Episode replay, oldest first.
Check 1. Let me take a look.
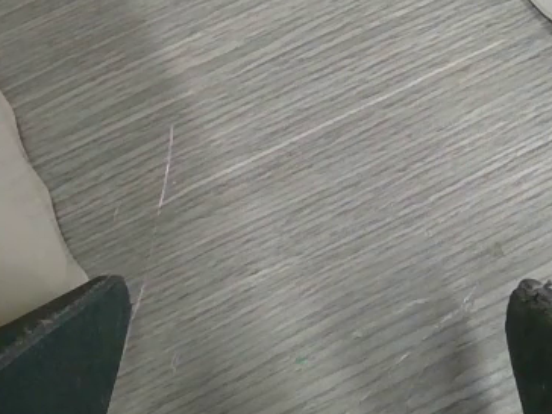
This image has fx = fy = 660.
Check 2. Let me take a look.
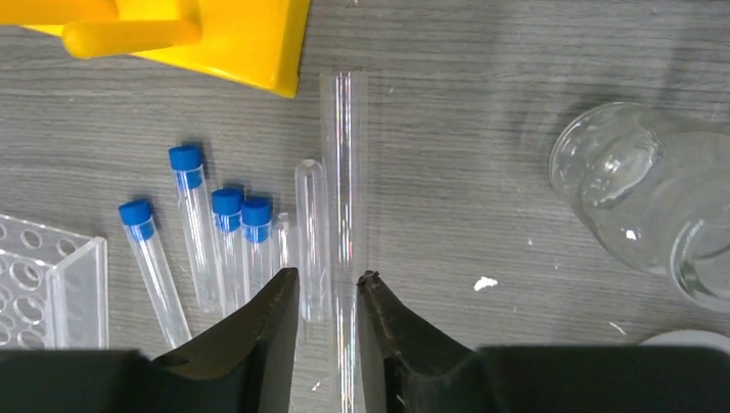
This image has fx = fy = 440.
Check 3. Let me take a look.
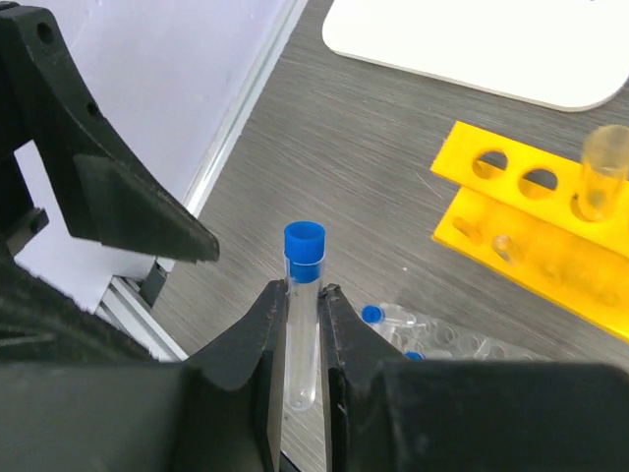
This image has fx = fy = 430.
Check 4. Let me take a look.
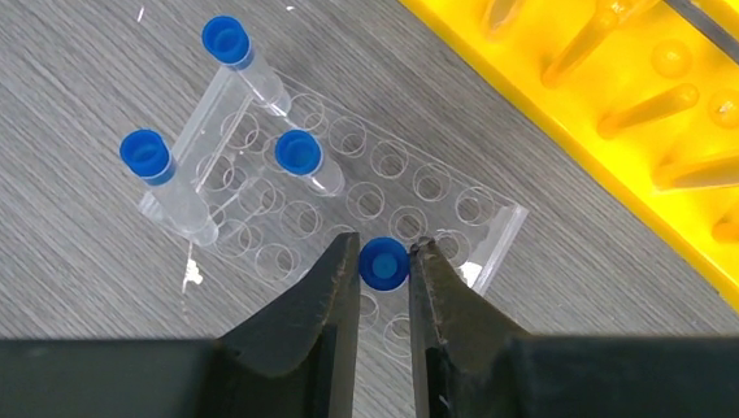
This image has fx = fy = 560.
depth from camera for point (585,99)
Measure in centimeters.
23.2 centimeters.
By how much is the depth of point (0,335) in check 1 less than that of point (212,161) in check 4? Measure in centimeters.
13.9 centimeters.
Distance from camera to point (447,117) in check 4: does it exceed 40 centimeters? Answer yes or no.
No.
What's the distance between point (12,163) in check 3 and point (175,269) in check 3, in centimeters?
37.2 centimeters.
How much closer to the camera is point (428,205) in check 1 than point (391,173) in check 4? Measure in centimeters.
5.5 centimeters.
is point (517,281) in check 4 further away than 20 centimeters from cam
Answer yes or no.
Yes.
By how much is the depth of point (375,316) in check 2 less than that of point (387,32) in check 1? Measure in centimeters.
12.1 centimeters.
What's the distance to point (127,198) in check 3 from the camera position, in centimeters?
18.2 centimeters.
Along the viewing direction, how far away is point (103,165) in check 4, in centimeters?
25.8 centimeters.
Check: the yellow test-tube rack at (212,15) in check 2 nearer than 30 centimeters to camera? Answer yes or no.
Yes.
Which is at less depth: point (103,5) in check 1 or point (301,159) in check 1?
Point (301,159) in check 1.
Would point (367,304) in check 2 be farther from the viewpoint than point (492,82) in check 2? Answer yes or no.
No.
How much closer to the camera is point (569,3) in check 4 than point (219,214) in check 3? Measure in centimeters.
28.7 centimeters.
